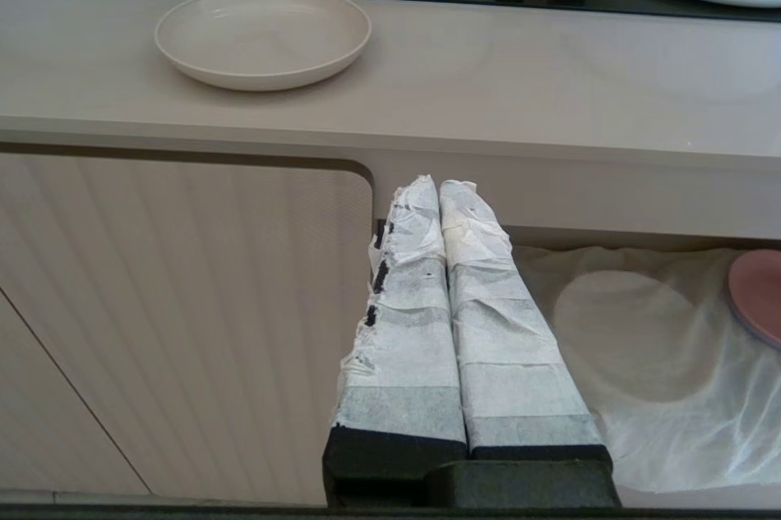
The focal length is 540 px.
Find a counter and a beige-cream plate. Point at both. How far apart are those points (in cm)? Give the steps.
Counter: pixel (606, 93), depth ≈ 49.3 cm
Beige-cream plate: pixel (263, 34), depth ≈ 53.5 cm
Gap across the image ≈ 33.2 cm
Depth gap = 53.5 - 49.3 = 4.2 cm
Total distance = sqrt(gap across the image^2 + depth gap^2) = sqrt(33.2^2 + 4.2^2) = 33.5 cm
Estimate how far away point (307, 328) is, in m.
0.61
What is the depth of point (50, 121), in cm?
42.8
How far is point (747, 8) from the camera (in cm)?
64.9
